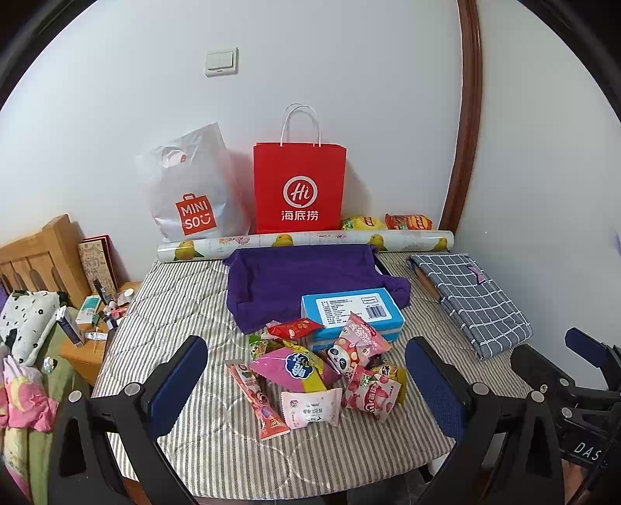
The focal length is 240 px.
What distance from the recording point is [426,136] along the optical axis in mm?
624

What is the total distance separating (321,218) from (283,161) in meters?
0.184

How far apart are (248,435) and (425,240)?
0.664 meters

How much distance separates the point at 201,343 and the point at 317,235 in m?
0.514

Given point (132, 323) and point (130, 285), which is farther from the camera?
point (130, 285)

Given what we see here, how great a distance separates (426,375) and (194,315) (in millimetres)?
427

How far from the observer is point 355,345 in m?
0.309

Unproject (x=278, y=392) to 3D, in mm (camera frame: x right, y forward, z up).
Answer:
(-40, 306, -173)

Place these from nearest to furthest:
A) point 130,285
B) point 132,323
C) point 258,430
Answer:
point 258,430 < point 132,323 < point 130,285

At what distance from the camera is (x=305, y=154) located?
0.519 m

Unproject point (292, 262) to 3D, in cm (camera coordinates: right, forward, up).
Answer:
(-3.2, 57.6, 1.9)

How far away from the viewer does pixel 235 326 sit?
16.07 inches

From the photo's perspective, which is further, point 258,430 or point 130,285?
point 130,285

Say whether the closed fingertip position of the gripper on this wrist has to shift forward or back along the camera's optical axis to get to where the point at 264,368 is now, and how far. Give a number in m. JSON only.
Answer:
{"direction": "forward", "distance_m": 0.146}

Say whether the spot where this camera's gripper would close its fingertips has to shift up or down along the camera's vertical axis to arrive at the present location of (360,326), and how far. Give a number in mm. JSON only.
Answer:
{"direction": "down", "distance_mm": 45}

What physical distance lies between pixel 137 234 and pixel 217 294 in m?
0.460

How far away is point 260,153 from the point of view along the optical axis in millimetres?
502

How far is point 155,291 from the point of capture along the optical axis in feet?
1.518

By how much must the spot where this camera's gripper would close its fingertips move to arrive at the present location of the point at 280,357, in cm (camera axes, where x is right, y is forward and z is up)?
(-3.1, 15.1, -7.3)

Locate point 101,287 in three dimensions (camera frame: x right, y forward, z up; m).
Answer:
(-0.699, 0.588, -0.060)

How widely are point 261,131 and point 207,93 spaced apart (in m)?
0.197

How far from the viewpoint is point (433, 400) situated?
2.97 inches

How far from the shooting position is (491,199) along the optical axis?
58.2 cm

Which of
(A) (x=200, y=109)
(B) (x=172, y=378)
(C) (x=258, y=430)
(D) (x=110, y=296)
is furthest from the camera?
(D) (x=110, y=296)

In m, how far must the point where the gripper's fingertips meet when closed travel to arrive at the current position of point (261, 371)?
0.180

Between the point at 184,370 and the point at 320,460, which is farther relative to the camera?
the point at 320,460

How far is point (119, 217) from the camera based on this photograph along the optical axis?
60.8 cm
